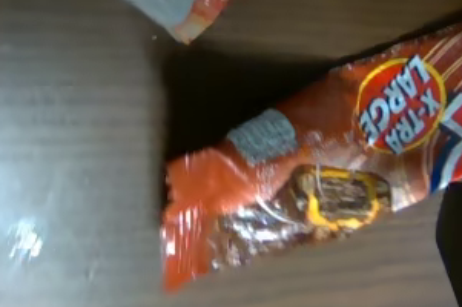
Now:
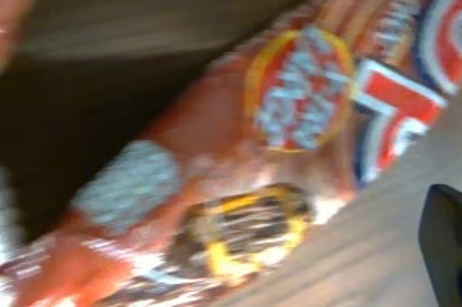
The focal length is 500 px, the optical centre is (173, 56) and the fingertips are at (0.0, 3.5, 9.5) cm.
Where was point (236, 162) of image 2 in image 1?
[339, 143]
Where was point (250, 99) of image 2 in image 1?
[359, 102]
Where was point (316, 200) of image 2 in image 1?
[395, 191]
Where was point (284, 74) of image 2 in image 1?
[388, 90]
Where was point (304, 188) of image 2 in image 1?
[387, 179]
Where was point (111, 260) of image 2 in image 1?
[242, 182]
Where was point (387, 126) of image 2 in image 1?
out of view
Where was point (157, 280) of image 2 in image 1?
[267, 211]
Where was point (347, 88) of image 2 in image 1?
[437, 112]
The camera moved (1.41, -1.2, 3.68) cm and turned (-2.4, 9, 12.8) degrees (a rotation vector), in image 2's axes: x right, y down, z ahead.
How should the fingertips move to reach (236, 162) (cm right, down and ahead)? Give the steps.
In image 1: (339, 143)
Lens distortion: small
With the camera's turn undone = (339, 143) rotated by (2.4, -9, -12.8) degrees = (267, 90)
Parallax in y = 90 - 162 = -72 px
Pixels from centre = 90 - 56 = 34 px
Depth = (focal length * move down - pixels from centre * move ahead) / parallax = (500 * (-1.2) - 34 * 3.68) / (-72) = (-600 - 125.12) / (-72) = -725.12 / (-72) = 10.1 cm
Right of the camera = (x - centre x) * depth / focal length = (236 - 173) * 10.1 / 500 = 1.3 cm
Down from the camera = (y - centre y) * depth / focal length = (162 - 56) * 10.1 / 500 = 2.1 cm
Offset = (right, down, depth) - fingertips = (1.3, 2.1, 10.1) - (0.0, 3.5, 9.5) = (1.3, -1.4, 0.6) cm
Between the fingers? maybe
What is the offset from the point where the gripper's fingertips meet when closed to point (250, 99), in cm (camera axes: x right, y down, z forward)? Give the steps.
In image 1: (359, 102)
Lens distortion: small
With the camera's turn undone = (359, 102) rotated by (2.4, -9, -12.8) degrees = (277, 48)
Parallax in y = 48 - 99 = -51 px
Pixels from centre = 48 - 56 = -8 px
Depth = (focal length * move down - pixels from centre * move ahead) / parallax = (500 * (-1.2) - (-8) * 3.68) / (-51) = (-600 - (-29.44)) / (-51) = -570.56 / (-51) = 11.2 cm
Right of the camera = (x - centre x) * depth / focal length = (250 - 173) * 11.2 / 500 = 1.7 cm
Down from the camera = (y - centre y) * depth / focal length = (99 - 56) * 11.2 / 500 = 1.0 cm
Offset = (right, down, depth) - fingertips = (1.7, 1.0, 11.2) - (0.0, 3.5, 9.5) = (1.7, -2.5, 1.7) cm
Between the fingers? no
